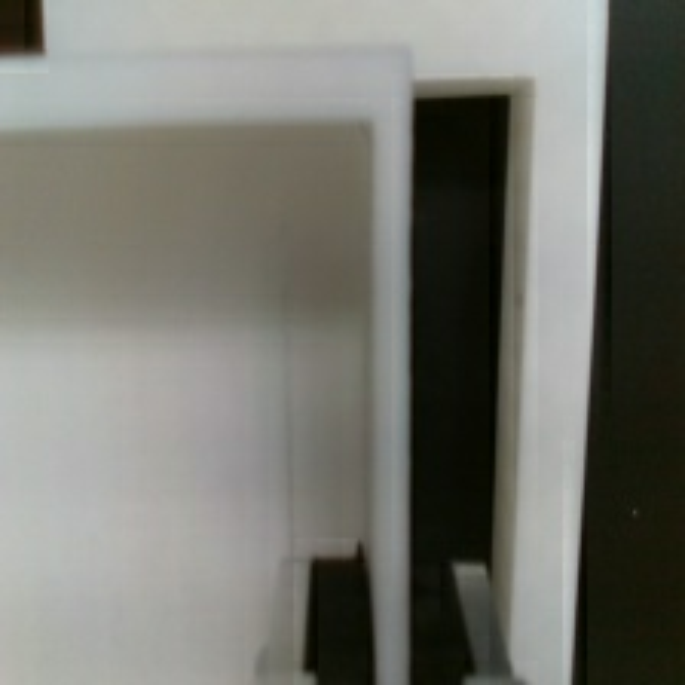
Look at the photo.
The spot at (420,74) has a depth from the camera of 14 cm.
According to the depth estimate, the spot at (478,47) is 14 cm from the camera.
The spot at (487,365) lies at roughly 18 cm from the camera.
